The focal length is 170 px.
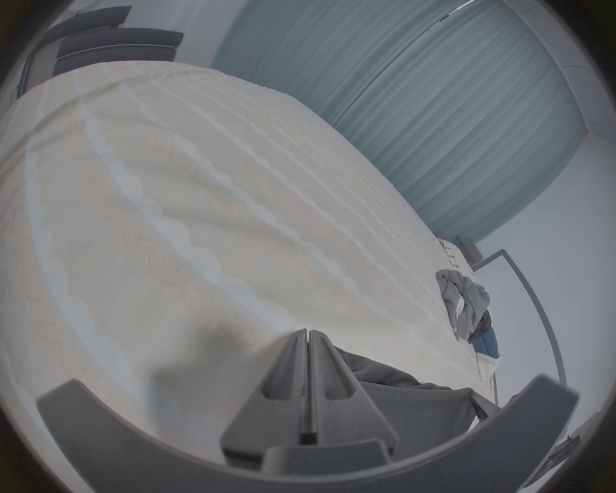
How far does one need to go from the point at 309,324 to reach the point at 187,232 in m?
0.109

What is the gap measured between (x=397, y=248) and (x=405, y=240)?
109 millimetres

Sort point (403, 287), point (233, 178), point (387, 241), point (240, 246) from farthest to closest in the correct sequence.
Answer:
point (387, 241) > point (403, 287) > point (233, 178) > point (240, 246)

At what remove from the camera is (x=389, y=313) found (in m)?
0.188

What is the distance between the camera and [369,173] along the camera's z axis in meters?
0.652

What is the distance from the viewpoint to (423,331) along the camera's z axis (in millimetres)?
221

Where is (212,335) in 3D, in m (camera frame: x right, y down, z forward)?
(-0.053, 0.050, 0.079)

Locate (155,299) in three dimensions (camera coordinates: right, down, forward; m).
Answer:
(-0.084, 0.029, 0.070)

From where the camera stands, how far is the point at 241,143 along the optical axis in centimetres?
20.4

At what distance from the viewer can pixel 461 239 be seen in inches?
52.30

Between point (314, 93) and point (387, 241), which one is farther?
point (314, 93)

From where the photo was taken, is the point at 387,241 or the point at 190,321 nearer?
the point at 190,321

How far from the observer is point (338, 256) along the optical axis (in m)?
0.187

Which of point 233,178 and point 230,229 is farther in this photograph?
point 233,178

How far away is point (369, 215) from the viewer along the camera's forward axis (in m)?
0.331

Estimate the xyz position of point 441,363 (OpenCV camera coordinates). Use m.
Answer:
(0.232, 0.203, 0.206)

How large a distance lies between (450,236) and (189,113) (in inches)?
78.10

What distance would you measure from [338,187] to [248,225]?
0.229 m

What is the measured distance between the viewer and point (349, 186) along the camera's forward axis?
36.2 cm

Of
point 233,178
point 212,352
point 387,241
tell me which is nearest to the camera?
point 212,352

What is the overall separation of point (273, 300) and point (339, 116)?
150.5 centimetres

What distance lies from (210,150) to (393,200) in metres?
0.699

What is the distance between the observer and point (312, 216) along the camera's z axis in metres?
0.202
